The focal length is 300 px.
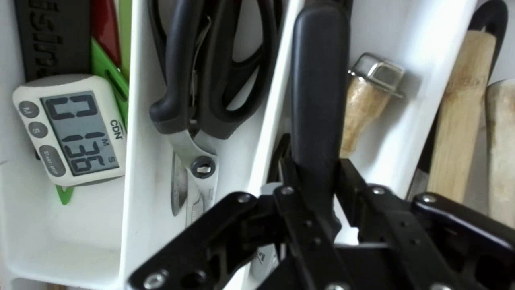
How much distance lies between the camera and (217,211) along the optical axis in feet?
0.364

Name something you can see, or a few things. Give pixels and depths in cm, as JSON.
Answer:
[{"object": "knife", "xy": [320, 101], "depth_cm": 15.0}]

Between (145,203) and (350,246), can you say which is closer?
(350,246)

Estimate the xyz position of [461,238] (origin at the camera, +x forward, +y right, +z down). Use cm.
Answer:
(11.1, 7.5, 3.5)

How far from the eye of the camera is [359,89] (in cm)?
19.1

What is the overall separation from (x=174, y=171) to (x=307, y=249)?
0.173m

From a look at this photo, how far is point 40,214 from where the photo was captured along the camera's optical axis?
247 millimetres

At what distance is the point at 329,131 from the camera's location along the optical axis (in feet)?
0.504

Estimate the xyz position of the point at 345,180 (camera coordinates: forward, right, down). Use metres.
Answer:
(0.152, 0.044, 0.018)

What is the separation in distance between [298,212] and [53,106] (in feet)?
0.631

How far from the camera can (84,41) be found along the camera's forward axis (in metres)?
0.206

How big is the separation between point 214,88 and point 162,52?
0.131 ft

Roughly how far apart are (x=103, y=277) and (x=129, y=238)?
49mm

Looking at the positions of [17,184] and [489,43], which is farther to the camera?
[17,184]

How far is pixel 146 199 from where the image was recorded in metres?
0.233

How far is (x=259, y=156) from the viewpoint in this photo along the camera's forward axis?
0.669ft

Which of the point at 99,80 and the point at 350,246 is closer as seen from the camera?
the point at 350,246

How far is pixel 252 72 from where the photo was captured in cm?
21.2
